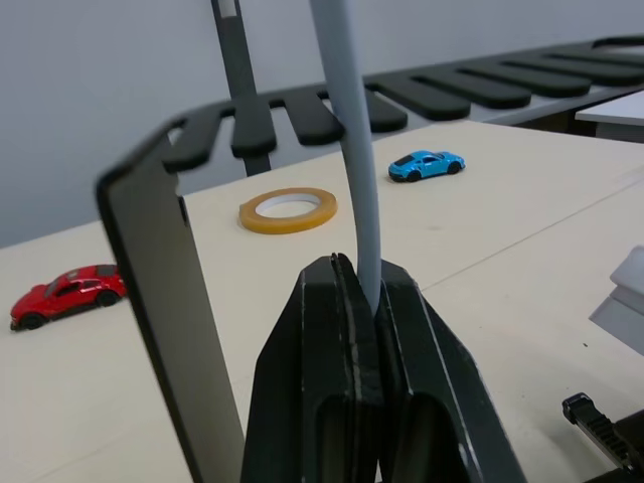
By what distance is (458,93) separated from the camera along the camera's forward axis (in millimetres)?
74

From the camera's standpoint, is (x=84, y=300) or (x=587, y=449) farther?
(x=84, y=300)

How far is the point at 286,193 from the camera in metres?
0.518

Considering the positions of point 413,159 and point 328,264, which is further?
point 413,159

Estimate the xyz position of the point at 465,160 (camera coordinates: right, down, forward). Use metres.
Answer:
(0.223, -0.118, 0.561)

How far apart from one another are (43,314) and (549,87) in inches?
15.44

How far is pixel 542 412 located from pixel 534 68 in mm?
181

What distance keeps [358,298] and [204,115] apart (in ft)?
0.156

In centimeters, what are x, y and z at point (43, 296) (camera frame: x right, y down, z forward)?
(-23.7, 4.8, 34.2)

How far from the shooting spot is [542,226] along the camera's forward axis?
36.2cm

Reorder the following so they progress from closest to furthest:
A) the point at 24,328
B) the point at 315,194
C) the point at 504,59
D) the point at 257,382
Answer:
the point at 257,382 → the point at 504,59 → the point at 24,328 → the point at 315,194

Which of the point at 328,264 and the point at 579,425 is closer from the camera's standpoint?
the point at 328,264

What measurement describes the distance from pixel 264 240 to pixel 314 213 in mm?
67

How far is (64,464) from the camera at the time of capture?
0.208m

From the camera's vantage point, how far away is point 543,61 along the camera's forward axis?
3.35 inches

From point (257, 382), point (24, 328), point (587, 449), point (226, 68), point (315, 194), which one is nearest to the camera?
point (257, 382)

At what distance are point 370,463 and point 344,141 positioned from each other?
0.051 meters

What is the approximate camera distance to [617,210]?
0.369 metres

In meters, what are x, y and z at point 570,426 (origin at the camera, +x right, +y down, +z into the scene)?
(0.127, 0.091, 0.186)

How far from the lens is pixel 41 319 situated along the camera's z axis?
1.092ft

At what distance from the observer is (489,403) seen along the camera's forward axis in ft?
0.189

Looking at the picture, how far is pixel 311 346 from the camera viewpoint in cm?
6.1

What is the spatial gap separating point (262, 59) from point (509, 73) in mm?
747
